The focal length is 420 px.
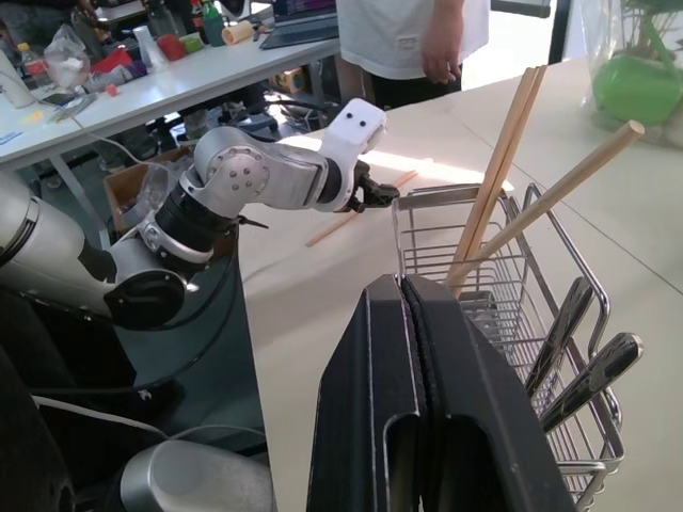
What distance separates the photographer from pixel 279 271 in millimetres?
505

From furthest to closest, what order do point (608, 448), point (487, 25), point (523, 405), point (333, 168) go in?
point (487, 25) > point (333, 168) > point (608, 448) > point (523, 405)

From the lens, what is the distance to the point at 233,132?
34.8 cm

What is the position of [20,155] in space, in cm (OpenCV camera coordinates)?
(-82.4, -26.3, 108.3)

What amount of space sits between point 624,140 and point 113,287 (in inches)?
14.15

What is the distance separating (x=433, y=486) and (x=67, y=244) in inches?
13.17

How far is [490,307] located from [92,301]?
0.34 meters

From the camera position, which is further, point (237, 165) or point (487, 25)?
point (487, 25)

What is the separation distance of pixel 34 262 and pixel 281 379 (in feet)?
0.71

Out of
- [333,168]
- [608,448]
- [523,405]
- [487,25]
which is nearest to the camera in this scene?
[523,405]

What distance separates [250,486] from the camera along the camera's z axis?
49.9cm

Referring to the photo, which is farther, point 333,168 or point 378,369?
point 333,168

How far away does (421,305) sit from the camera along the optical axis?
0.254 feet

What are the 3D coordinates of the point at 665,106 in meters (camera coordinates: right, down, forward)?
(0.422, -0.192, 0.533)

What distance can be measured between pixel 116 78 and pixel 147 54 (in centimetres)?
13.7

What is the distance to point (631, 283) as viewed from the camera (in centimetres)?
40.6

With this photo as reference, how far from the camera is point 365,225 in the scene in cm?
53.9

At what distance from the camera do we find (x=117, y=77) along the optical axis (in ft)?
4.41

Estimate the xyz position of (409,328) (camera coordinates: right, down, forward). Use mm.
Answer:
(13, 12, 73)

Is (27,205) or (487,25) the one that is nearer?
(27,205)

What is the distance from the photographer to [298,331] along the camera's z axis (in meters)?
0.43

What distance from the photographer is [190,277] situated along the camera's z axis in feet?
1.28

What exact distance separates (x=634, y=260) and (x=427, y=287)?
45.2 cm
